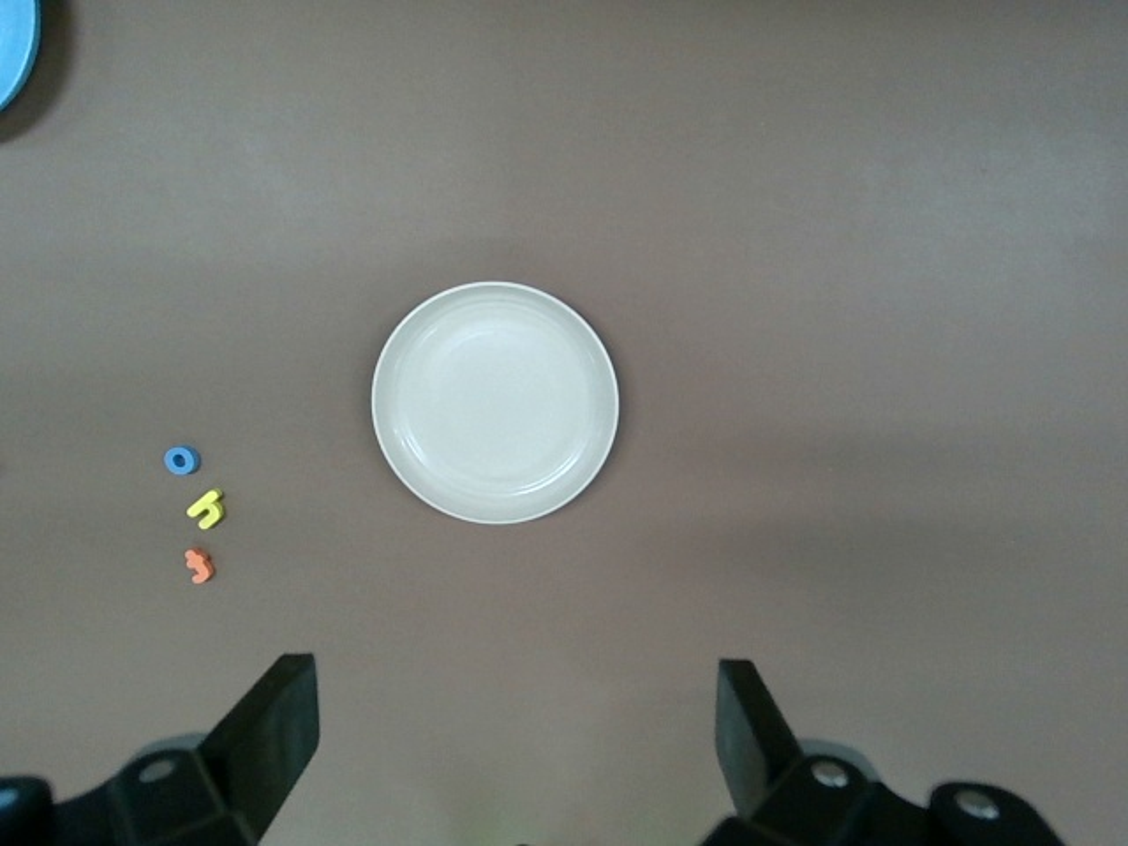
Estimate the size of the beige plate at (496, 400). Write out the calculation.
True size ≈ 20.1 cm
Opposite edges: (371, 403), (619, 403)
Size in the image = 619 - 371 = 248 px
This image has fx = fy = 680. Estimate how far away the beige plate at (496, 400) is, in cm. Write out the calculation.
Distance = focal length * true size / size in the image = 680 * 20.1 / 248 = 55.1 cm
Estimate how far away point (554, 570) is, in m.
0.60
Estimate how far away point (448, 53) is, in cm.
52.0
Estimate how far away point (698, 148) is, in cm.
53.2
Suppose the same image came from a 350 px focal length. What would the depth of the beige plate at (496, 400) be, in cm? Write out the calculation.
Distance = focal length * true size / size in the image = 350 * 20.1 / 248 = 28.4 cm
